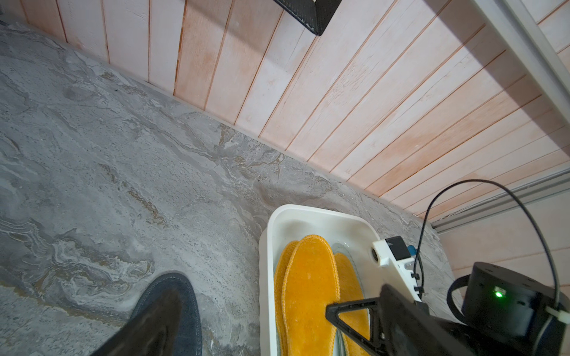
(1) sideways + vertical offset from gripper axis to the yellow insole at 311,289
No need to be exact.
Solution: The alignment correction needed for the yellow insole at 311,289 in the gripper's own frame is 5 centimeters right and 17 centimeters down.
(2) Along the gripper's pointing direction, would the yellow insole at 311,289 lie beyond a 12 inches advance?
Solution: No
